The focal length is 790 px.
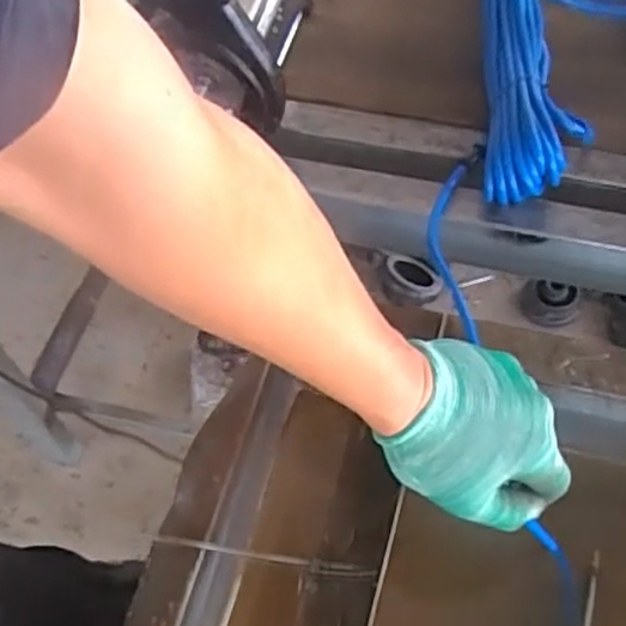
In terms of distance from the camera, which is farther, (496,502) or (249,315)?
(496,502)

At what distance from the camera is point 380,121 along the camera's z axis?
709mm

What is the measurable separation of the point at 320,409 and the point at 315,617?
24.4 cm

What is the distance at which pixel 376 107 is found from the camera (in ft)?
2.37

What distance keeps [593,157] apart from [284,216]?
0.41 m

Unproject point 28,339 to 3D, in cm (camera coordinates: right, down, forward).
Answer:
(-52.8, 5.7, 153.5)

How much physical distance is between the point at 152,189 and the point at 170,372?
1.27 meters

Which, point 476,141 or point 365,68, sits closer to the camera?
point 476,141

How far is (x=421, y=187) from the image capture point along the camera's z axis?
650mm

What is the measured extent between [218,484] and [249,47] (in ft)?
1.09

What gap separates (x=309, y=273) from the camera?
0.36m

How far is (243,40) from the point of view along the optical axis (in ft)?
2.06

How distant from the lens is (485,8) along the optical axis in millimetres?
740

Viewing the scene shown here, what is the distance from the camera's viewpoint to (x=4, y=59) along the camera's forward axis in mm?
246

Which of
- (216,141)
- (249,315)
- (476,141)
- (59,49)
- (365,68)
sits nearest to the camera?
(59,49)

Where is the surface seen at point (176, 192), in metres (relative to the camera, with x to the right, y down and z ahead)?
(-0.047, -0.041, 0.293)

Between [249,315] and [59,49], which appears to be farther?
[249,315]

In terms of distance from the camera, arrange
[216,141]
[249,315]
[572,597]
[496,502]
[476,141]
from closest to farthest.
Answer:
[216,141], [249,315], [496,502], [572,597], [476,141]

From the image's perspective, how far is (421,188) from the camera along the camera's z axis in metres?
0.65

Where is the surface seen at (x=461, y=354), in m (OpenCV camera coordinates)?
(0.093, 0.027, 0.488)

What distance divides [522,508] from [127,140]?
1.040 ft

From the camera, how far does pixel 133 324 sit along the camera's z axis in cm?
161.4

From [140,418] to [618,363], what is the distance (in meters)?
0.91
